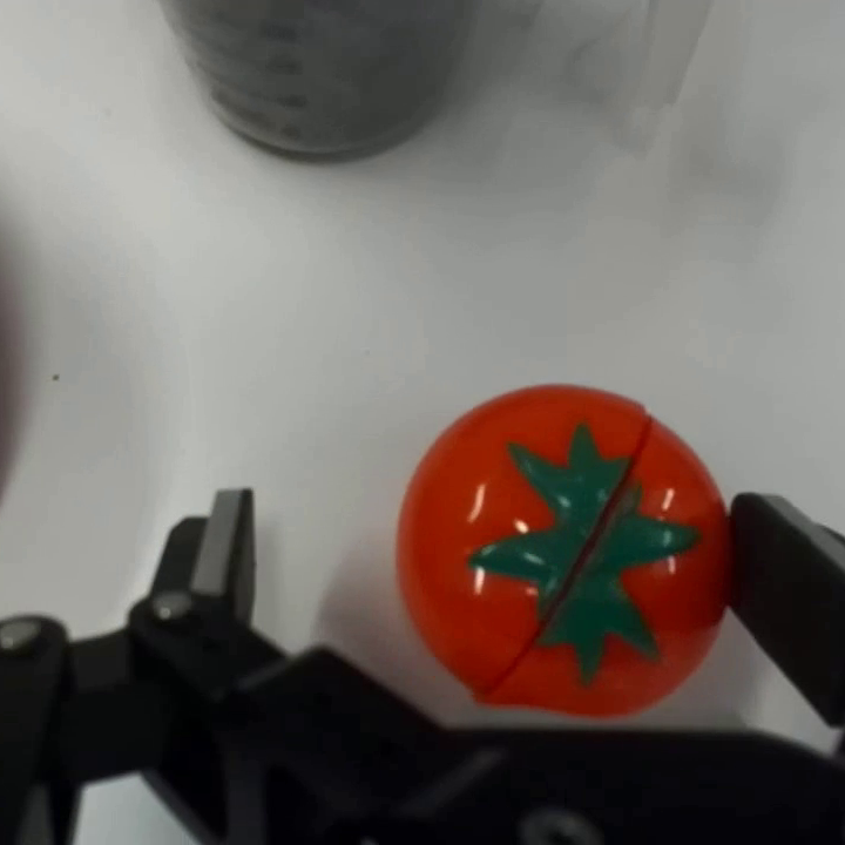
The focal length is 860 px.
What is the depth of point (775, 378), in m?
0.19
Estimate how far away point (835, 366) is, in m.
0.19
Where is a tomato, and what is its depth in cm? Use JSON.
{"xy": [565, 524], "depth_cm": 14.1}
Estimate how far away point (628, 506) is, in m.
0.14
